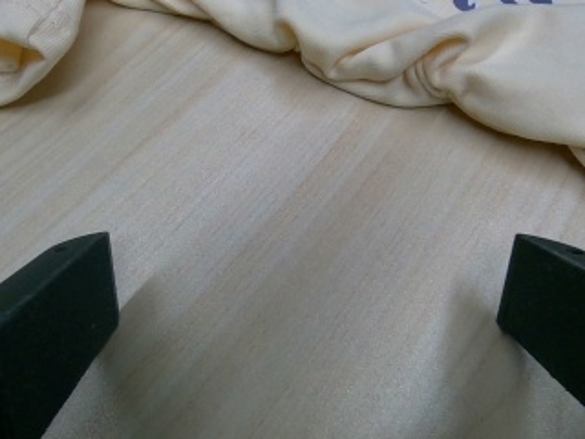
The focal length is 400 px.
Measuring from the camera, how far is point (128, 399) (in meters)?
0.088

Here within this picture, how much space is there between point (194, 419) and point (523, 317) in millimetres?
73

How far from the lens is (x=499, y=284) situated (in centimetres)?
10.3

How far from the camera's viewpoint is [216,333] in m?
0.095

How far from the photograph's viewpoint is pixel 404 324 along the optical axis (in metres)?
0.098

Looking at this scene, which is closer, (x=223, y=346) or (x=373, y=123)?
(x=223, y=346)

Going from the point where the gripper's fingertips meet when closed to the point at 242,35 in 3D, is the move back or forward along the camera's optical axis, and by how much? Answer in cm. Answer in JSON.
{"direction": "forward", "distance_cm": 2.1}

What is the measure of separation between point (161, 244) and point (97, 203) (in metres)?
0.023

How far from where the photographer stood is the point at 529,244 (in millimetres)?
81

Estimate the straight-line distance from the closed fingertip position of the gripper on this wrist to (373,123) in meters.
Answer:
0.045

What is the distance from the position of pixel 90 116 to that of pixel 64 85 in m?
0.018

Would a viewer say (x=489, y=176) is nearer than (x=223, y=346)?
No

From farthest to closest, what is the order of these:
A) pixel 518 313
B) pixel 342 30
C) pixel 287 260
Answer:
pixel 342 30, pixel 287 260, pixel 518 313

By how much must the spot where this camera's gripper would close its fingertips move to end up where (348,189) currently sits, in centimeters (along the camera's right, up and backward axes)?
(1.2, 1.6, -0.1)

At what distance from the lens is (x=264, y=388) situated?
0.090 meters

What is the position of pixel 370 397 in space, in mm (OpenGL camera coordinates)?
(17, -40, -90)

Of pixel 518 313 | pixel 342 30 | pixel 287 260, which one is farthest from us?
pixel 342 30

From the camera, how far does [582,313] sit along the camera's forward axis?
0.071 m

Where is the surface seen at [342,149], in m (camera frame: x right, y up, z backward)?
(0.015, 0.021, -0.121)

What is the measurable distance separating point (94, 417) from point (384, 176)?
0.096 metres

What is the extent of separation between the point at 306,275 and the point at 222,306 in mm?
23

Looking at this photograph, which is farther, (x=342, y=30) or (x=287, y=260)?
(x=342, y=30)

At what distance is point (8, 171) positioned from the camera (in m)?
0.113

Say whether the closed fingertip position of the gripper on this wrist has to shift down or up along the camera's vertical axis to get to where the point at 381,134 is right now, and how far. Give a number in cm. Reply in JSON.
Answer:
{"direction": "up", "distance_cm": 3.4}

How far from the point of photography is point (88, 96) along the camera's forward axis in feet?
0.416

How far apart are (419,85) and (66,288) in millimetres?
110

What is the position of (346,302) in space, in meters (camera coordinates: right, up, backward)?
(0.013, -0.021, -0.100)
